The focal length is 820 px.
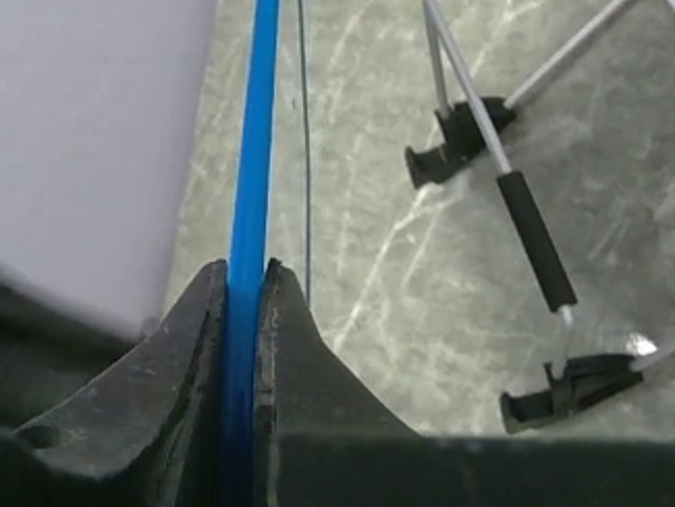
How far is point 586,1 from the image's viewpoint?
15.88 inches

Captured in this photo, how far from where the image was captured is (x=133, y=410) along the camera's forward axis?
0.083 meters

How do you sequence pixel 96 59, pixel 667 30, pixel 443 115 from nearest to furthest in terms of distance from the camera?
pixel 667 30, pixel 443 115, pixel 96 59

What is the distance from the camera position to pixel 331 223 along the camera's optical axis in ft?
1.930

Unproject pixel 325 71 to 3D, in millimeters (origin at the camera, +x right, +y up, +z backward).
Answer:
(-10, 136, -600)

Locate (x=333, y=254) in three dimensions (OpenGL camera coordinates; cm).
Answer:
(-0.4, 0.0, -58.4)

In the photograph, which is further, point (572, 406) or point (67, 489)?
point (572, 406)

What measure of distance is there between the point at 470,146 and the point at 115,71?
0.434m

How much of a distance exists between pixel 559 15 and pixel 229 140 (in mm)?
381

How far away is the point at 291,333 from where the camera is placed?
108 millimetres

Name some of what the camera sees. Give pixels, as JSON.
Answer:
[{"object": "bent wire stand", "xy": [534, 239]}]

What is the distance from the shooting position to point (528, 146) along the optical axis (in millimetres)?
433

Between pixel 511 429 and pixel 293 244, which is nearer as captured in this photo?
pixel 511 429

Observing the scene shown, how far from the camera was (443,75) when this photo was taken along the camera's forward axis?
48.5cm

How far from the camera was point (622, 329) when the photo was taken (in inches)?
15.18

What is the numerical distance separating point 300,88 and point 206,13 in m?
0.221

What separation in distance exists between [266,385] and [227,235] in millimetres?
644

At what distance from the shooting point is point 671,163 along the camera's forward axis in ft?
1.197
